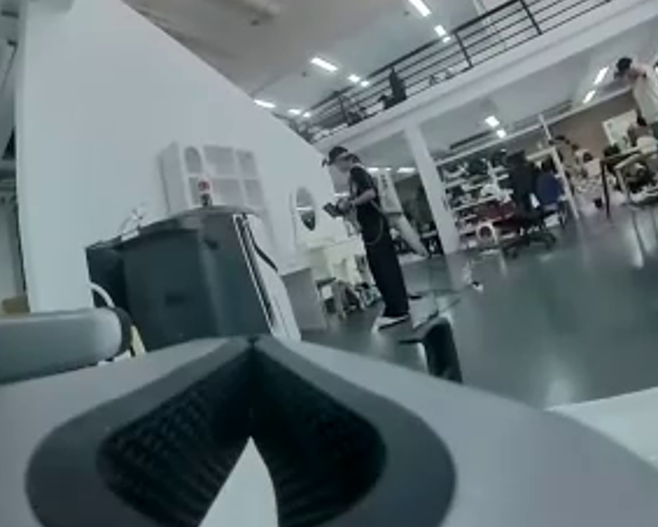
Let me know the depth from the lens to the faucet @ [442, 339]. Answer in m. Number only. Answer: 0.46
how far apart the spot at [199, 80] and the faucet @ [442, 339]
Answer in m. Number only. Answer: 3.68
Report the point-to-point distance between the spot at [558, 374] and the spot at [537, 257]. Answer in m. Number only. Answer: 2.61
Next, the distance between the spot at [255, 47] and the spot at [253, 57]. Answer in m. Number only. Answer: 0.23
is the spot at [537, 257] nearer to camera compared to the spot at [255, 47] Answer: Yes
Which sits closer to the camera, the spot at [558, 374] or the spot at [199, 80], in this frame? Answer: spot at [558, 374]
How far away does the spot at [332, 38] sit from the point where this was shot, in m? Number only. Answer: 6.40
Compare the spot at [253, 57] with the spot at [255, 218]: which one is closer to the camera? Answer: spot at [255, 218]
